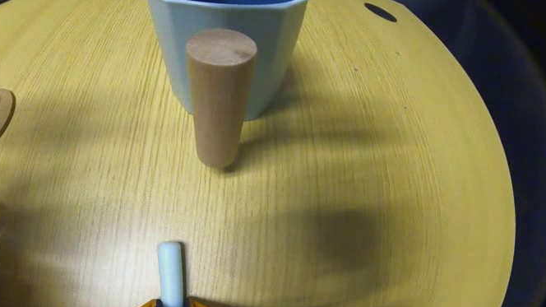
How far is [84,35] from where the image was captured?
19.4 centimetres

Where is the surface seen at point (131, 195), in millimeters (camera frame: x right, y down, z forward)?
(-82, 27, 135)

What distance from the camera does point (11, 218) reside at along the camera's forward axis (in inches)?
4.11

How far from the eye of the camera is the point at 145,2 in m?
0.235

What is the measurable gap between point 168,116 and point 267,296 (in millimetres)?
143

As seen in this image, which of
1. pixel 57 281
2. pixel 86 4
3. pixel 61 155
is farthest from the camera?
pixel 86 4

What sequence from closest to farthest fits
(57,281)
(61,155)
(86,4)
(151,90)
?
1. (57,281)
2. (61,155)
3. (151,90)
4. (86,4)

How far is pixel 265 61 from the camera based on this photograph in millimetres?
126

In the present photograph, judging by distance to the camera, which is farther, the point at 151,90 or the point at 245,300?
the point at 151,90

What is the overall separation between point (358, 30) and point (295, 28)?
0.727ft

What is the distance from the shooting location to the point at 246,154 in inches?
6.49

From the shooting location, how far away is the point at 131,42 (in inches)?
7.70

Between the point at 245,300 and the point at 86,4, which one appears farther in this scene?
the point at 86,4

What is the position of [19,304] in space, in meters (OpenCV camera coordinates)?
(-0.152, 0.108, 0.080)

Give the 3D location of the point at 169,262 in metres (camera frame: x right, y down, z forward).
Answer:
(-0.051, 0.064, 0.118)

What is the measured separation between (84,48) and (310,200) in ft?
0.797

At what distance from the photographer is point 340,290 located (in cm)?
14.1

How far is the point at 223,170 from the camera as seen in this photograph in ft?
0.513

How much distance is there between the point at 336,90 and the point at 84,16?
28.3cm

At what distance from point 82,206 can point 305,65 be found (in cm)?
21.1

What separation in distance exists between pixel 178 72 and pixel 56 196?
0.118 meters

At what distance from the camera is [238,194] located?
0.152 metres
